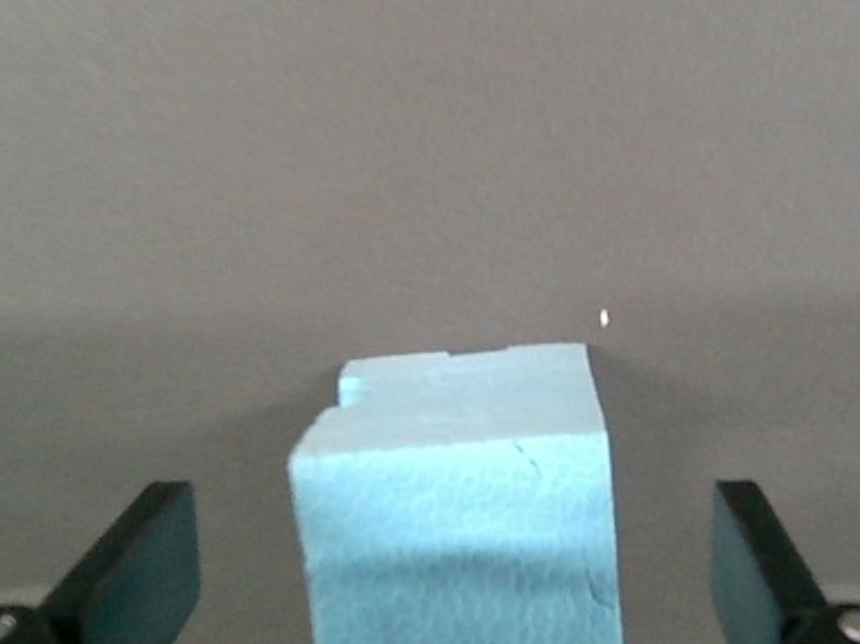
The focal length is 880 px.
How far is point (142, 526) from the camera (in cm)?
13.2
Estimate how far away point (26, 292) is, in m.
0.221
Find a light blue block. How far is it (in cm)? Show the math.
Location: (451, 483)
Endpoints: (306, 562), (612, 537)
Span in pixels = sqrt((612 - 306)^2 + (562 - 537)^2) = 307 px
Physical span ≈ 5.6 cm
Distance = focal length * physical span / span in pixels = 880 * 5.6 / 307 = 16.1 cm
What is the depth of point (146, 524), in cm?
13.3
